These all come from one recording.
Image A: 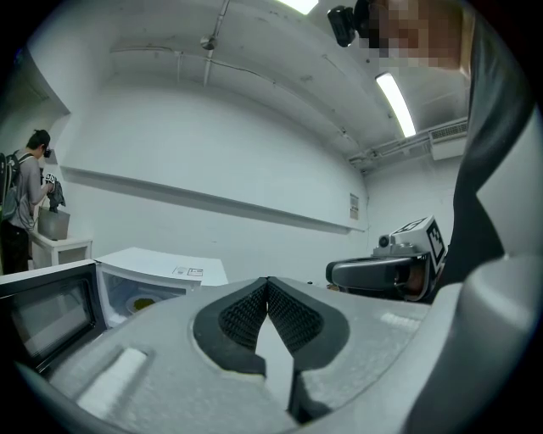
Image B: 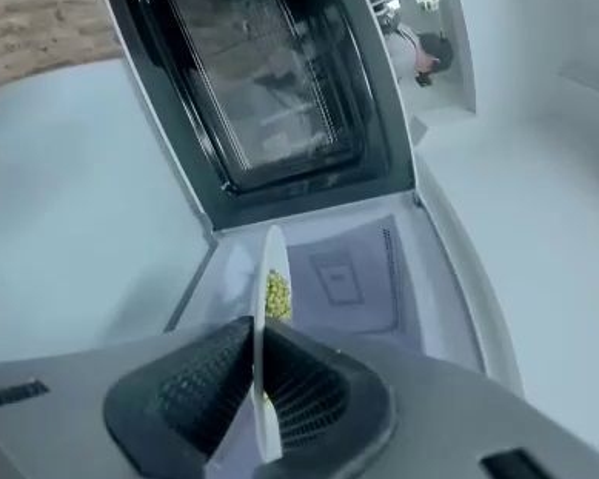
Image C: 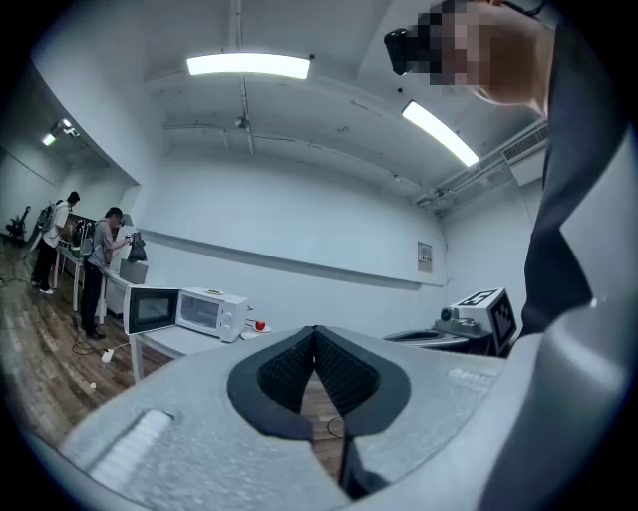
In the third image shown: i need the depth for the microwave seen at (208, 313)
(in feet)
Around 3.3 ft

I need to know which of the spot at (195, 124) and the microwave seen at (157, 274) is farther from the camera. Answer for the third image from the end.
The spot at (195, 124)

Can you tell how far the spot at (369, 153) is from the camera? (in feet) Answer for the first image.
Around 7.1 ft

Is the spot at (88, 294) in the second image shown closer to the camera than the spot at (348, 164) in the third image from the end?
Yep

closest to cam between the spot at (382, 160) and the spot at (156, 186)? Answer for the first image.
The spot at (156, 186)

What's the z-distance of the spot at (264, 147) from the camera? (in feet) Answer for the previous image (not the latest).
Around 0.8 ft

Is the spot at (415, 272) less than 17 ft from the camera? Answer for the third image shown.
Yep

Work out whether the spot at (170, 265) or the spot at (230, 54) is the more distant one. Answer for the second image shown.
The spot at (170, 265)

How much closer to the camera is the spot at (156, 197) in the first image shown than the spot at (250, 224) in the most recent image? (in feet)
2.7 ft

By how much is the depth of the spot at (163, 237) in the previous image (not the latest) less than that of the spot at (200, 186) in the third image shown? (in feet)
5.3 ft

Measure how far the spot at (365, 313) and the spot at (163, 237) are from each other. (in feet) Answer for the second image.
Around 1.1 ft

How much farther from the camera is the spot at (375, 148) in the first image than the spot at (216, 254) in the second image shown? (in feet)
5.9 ft

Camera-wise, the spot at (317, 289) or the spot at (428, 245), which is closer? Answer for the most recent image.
The spot at (317, 289)

